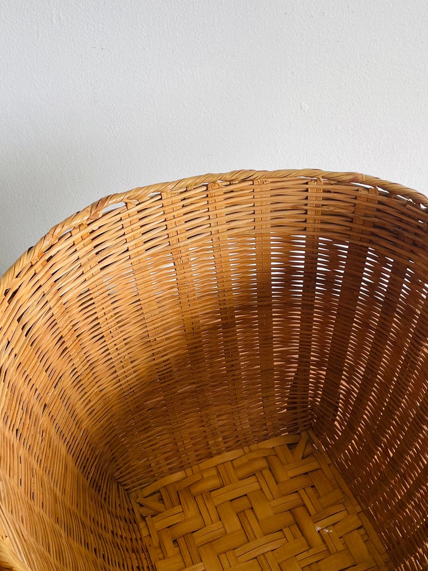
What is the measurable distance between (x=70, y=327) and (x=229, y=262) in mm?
189

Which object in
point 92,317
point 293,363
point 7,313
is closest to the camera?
point 7,313

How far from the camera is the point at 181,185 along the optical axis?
0.63 m

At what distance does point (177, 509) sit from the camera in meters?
0.73

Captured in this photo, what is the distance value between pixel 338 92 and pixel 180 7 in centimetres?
20

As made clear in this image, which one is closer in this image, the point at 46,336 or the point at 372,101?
the point at 46,336

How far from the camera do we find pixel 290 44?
670mm

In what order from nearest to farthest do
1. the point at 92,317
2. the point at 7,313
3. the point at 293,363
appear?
the point at 7,313 < the point at 92,317 < the point at 293,363

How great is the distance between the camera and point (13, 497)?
0.52 m

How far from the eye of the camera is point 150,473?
2.49 feet

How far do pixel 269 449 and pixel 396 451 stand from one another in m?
0.17

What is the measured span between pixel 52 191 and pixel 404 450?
548 mm

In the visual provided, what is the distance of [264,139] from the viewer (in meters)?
0.76

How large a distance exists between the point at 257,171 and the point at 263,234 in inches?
3.0

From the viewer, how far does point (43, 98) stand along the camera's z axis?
721 mm

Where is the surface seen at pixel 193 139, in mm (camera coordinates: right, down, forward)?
(-24, -181, 762)

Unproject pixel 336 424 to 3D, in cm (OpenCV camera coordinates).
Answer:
(16, 18, 78)

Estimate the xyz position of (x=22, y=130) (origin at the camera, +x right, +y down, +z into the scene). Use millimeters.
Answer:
(-230, -186, 751)

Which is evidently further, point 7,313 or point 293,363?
point 293,363

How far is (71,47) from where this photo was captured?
2.22 feet

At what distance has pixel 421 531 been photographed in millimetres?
638

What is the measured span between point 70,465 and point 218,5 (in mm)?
512

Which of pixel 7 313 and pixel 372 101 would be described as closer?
pixel 7 313
